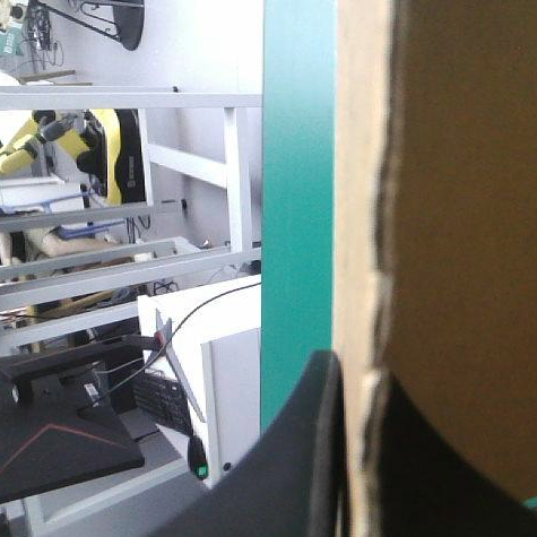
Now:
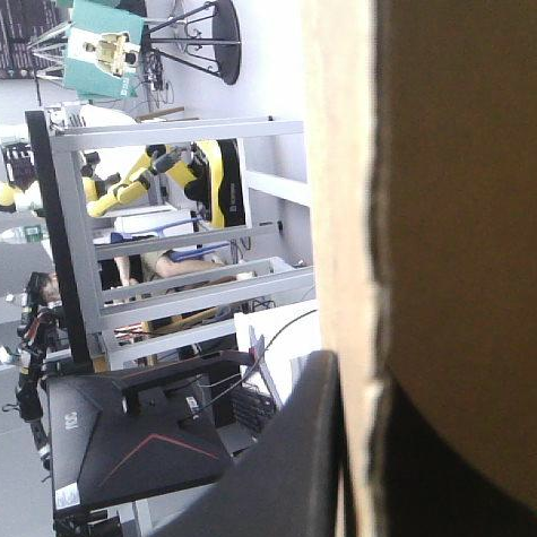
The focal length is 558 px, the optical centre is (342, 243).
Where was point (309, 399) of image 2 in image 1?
on the gripper
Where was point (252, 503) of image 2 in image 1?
on the gripper
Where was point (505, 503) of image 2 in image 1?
on the gripper
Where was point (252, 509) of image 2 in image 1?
on the gripper
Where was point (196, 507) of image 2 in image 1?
on the gripper
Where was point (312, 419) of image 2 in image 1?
on the gripper
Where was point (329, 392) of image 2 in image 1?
on the gripper
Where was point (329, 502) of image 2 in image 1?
on the gripper
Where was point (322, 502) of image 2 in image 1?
on the gripper
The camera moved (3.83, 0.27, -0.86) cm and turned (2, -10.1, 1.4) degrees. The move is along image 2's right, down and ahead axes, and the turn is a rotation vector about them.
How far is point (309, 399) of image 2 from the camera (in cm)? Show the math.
In image 1: it moves with the camera, so can't triangulate
Estimated depth: about 9.3 cm
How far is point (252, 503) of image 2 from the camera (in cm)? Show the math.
In image 1: it moves with the camera, so can't triangulate
Estimated depth: about 6.5 cm
